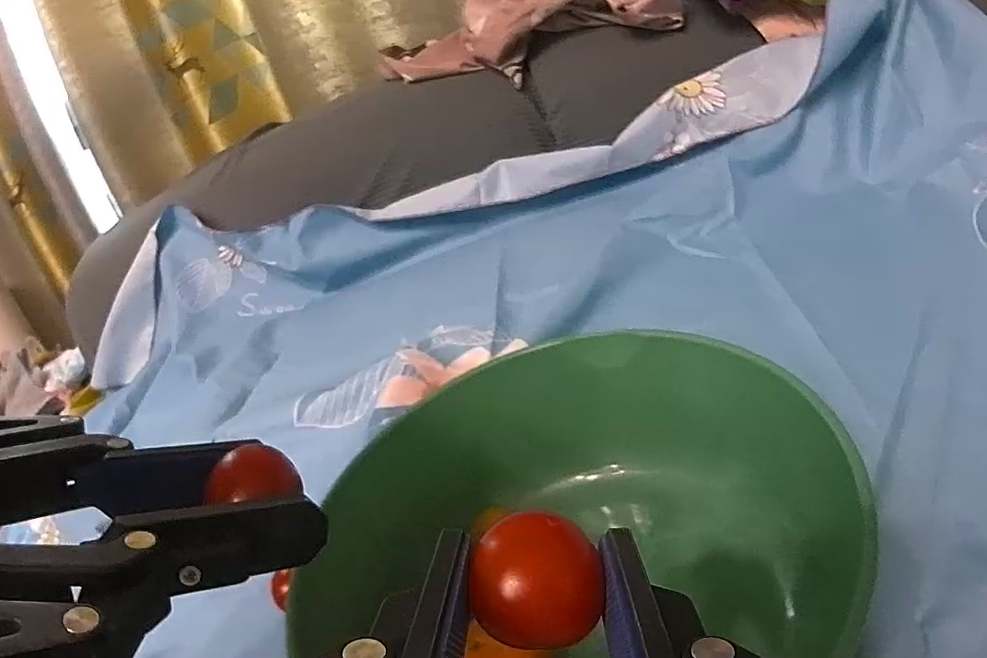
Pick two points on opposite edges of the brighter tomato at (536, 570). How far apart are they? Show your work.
Real size: about 2.8 cm
Edges: (536, 511), (536, 649)
Size in pixels = 649 - 511 = 138 px
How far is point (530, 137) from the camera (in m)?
0.588
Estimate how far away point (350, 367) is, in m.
0.450
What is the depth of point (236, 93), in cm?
87.5
